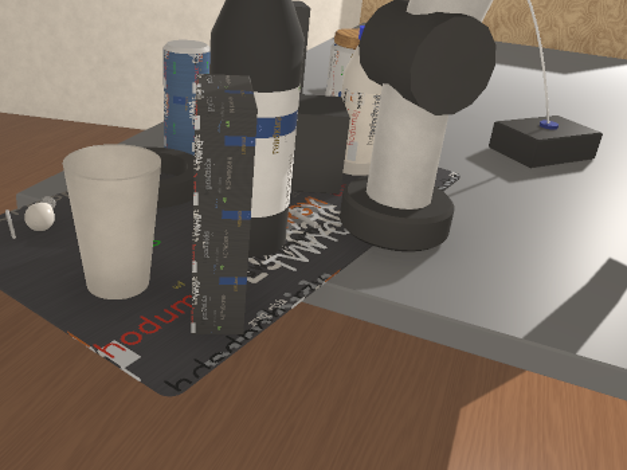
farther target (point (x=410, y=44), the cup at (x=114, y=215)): Point (x=410, y=44)
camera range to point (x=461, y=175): 78 cm
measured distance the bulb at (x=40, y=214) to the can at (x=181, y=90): 22 cm
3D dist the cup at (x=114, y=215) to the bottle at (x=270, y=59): 17 cm
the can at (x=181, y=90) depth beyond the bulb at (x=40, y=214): 14 cm
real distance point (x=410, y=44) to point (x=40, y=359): 157 cm
